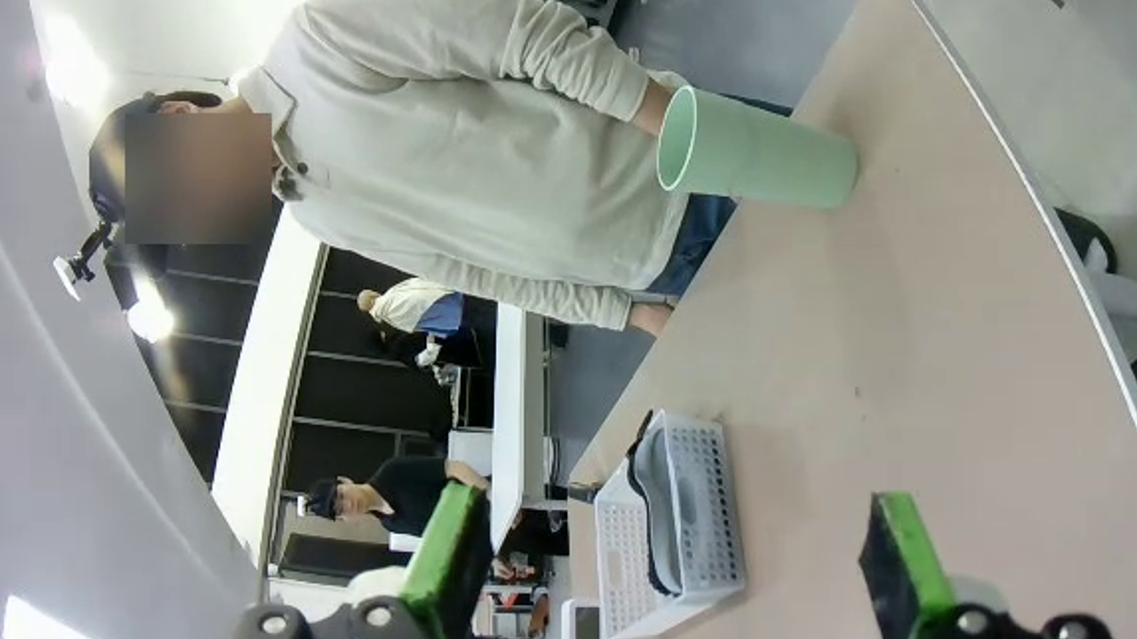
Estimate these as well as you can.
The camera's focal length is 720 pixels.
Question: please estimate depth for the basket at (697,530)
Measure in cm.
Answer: 69.7 cm

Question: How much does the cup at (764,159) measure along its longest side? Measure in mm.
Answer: 172 mm

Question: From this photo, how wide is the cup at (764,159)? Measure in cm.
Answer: 7.4 cm

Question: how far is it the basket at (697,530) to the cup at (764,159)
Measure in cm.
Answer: 37.6 cm

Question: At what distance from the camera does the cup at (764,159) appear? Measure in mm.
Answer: 562 mm

